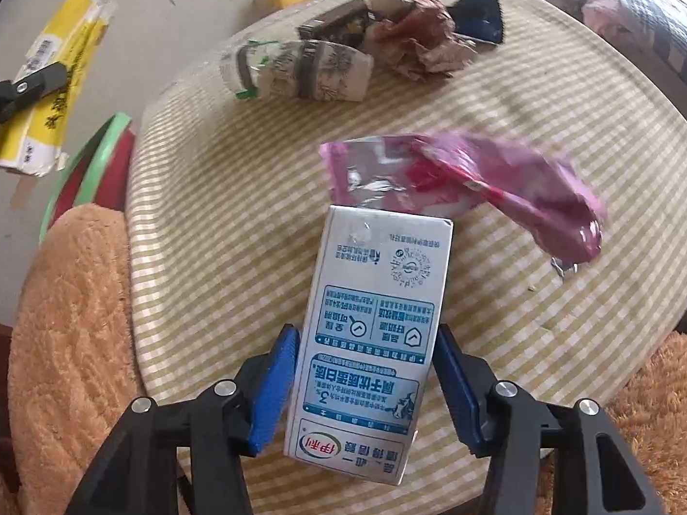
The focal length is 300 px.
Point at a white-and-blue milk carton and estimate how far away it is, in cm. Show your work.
Location: (374, 334)
Opposite edges: (303, 327), (432, 356)
Apparent size = √((432 − 303)² + (356 − 327)²) = 132 px
Real size ≈ 4.9 cm
Depth = focal length × real size / apparent size = 300 × 4.9 / 132 = 11.1 cm
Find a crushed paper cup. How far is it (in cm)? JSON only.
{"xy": [307, 70], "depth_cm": 17.6}
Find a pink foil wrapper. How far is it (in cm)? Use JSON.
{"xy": [486, 189], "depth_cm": 11.8}
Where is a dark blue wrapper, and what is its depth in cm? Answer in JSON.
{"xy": [481, 15], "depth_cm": 17.3}
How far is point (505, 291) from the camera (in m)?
0.14
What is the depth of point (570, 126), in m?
0.16
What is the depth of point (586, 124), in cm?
16.2
